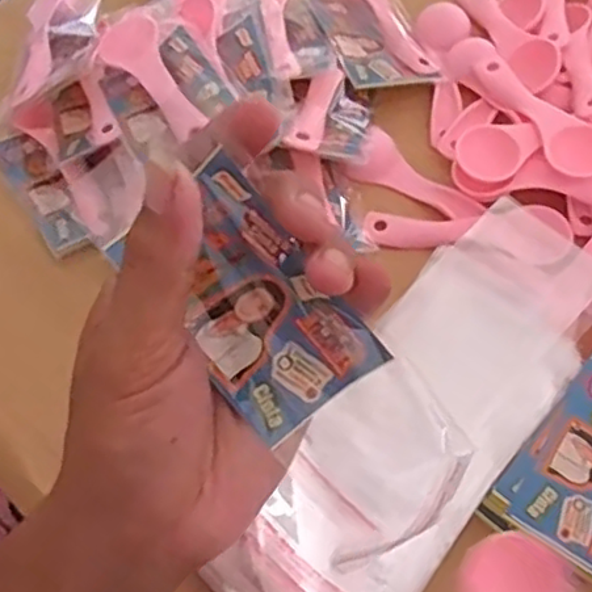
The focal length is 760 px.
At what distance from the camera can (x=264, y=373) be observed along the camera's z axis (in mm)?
267

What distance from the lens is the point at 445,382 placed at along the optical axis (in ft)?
1.181

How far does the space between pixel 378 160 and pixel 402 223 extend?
43 millimetres

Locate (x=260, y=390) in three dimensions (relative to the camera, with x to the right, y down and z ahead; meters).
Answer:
(-0.012, 0.033, 0.267)

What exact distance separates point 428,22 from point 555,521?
324 mm

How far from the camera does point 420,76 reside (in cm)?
46.1

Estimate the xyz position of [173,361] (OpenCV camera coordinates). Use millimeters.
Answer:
(-38, 20, 237)

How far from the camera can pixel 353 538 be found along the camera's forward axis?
1.056ft

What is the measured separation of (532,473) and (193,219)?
19.9cm

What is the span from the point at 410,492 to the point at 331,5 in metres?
0.317

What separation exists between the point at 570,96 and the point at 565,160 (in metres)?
0.071

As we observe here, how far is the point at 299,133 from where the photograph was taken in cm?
41.4

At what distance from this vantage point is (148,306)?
0.754ft

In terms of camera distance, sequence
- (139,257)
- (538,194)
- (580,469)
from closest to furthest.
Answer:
1. (139,257)
2. (580,469)
3. (538,194)

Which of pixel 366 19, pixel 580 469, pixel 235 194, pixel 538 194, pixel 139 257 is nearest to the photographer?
pixel 139 257

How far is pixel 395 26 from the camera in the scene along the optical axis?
19.11 inches

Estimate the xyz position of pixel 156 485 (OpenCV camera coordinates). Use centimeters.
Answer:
(-4.4, 6.0, 24.3)

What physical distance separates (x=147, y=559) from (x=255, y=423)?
0.190 feet

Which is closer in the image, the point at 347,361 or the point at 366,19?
the point at 347,361

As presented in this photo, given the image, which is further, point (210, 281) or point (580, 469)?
point (580, 469)

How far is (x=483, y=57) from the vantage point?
456mm

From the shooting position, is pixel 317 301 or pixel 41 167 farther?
pixel 41 167

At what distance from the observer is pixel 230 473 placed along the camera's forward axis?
263 mm
